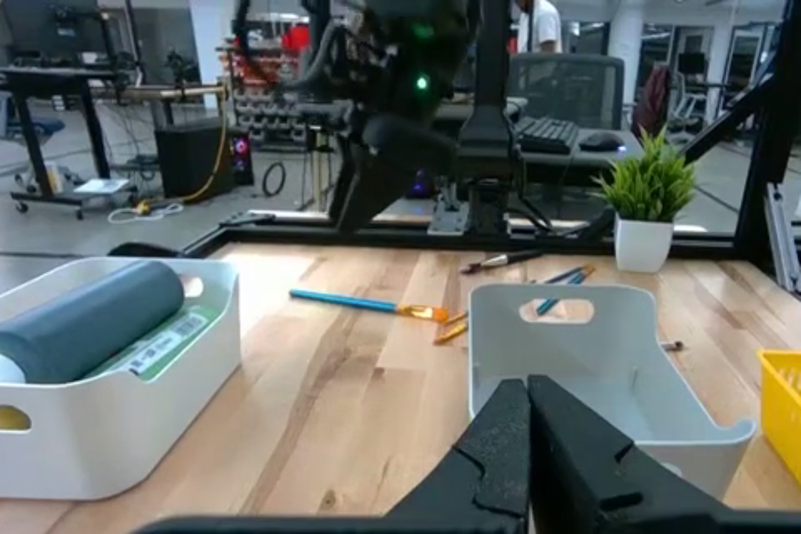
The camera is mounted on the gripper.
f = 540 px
> how far till the fingertips are even with the dark blue tube
(1) 14.6 cm (2) 22.2 cm (3) 9.5 cm
2
> How much lateral travel brings the tool tip in line with the dark blue tube?
(1) left 26.0 cm (2) right 26.0 cm
1
